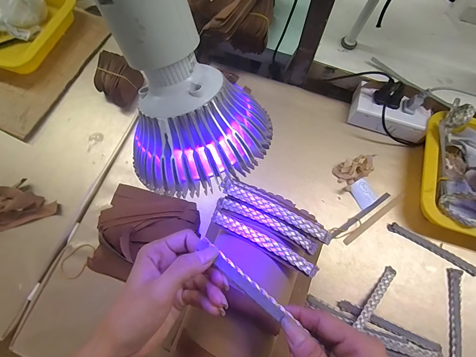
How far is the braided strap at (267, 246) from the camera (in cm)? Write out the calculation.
Edges: (214, 214), (317, 272)
Real size ≈ 13.0 cm
Apparent size = √((317 - 214)² + (272 - 214)²) = 118 px
Focal length ≈ 280 px
Distance = focal length · real size / apparent size = 280 · 13.0 / 118 = 30.8 cm
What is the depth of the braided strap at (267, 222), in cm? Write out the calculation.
Edges: (219, 199), (317, 249)
Real size ≈ 12.4 cm
Apparent size = √((317 - 219)² + (249 - 199)²) = 110 px
Distance = focal length · real size / apparent size = 280 · 12.4 / 110 = 31.6 cm
